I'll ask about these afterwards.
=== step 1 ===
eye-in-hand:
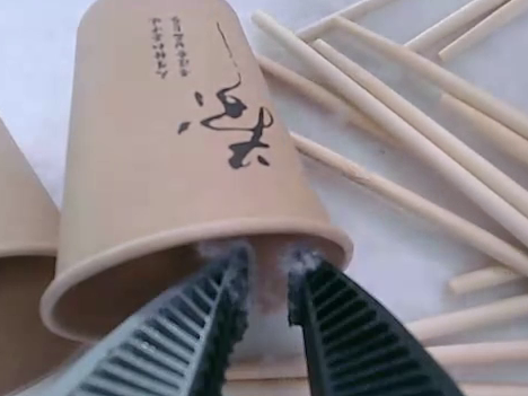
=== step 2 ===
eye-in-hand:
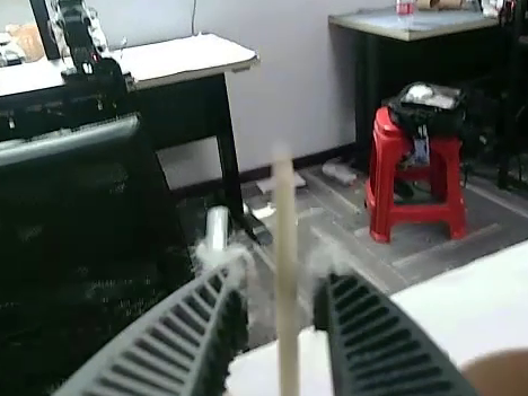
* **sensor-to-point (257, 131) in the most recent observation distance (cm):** 223.3
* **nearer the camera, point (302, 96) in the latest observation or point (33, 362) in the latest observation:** point (33, 362) in the latest observation
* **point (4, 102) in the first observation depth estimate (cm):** 18.8
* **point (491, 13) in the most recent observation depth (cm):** 190.9
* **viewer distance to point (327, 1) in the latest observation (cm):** 216.4
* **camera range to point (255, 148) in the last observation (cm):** 225.5
